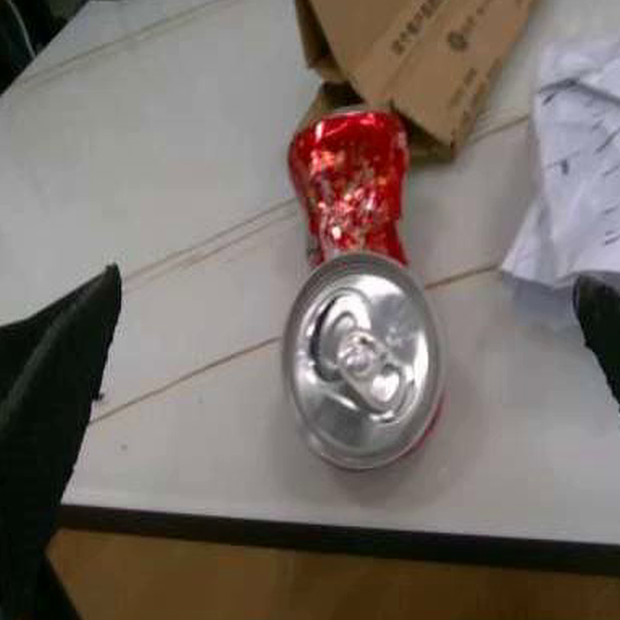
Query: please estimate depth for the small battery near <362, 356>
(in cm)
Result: 17.5 centimeters
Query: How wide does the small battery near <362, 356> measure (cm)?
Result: 5.3 centimeters
